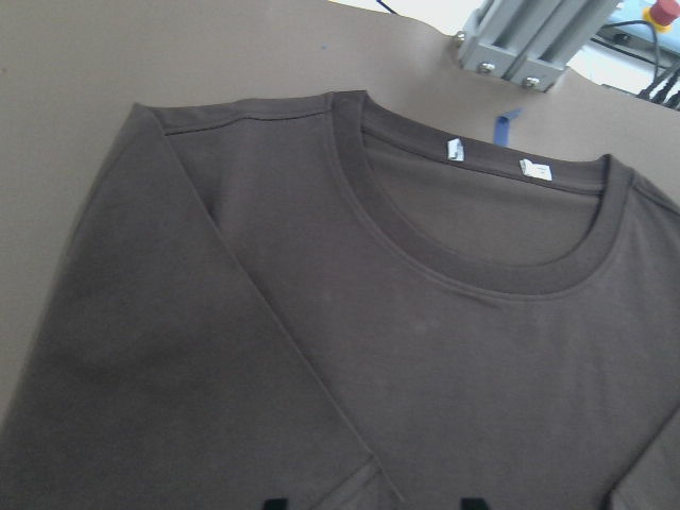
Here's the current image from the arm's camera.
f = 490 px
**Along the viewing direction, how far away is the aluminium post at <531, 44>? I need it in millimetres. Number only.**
301

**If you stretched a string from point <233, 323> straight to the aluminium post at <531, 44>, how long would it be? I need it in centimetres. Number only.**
24.3

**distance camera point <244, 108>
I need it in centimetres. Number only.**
27.8

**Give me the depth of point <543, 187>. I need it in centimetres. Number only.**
30.8

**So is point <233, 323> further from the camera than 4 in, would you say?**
Yes

